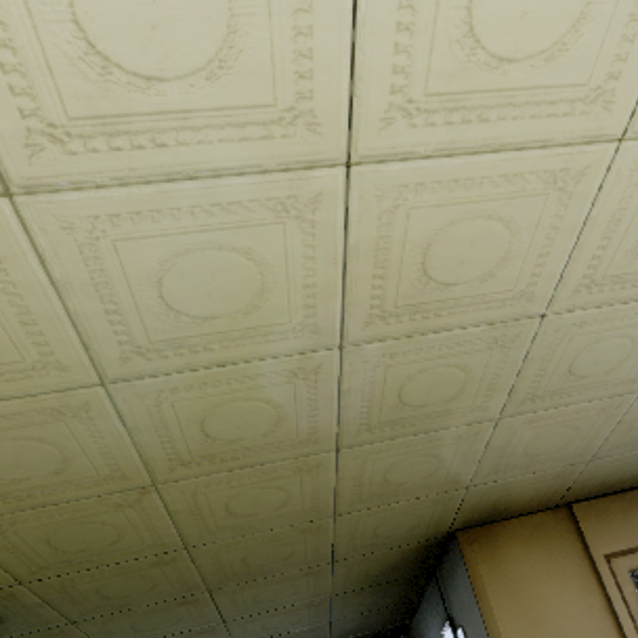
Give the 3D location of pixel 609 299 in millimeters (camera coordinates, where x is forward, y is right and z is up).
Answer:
(3161, 1428, 95)

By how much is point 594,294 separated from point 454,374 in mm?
803

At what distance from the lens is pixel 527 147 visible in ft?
7.73

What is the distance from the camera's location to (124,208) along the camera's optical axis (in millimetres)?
2258

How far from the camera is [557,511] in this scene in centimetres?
549

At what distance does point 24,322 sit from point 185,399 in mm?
793

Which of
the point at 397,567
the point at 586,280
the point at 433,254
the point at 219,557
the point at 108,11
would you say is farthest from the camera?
the point at 397,567

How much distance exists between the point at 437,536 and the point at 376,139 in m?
4.10

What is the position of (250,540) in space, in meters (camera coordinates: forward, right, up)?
(4.61, -0.46, -1.55)

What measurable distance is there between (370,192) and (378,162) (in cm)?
12

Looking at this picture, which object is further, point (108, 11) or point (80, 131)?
point (80, 131)

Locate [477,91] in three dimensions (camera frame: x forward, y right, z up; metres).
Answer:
(2.14, 0.50, 0.69)

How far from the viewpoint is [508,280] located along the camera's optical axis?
2895 mm

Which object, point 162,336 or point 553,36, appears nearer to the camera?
point 553,36

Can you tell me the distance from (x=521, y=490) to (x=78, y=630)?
365cm

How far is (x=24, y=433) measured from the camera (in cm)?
309

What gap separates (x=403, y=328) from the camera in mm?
3025

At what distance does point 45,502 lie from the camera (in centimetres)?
360

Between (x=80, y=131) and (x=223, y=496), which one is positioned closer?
(x=80, y=131)

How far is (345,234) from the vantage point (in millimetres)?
2547

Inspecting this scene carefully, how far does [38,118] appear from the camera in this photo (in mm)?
1988

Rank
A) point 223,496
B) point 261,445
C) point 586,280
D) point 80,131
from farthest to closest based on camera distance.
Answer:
point 223,496
point 261,445
point 586,280
point 80,131

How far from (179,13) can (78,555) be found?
341cm
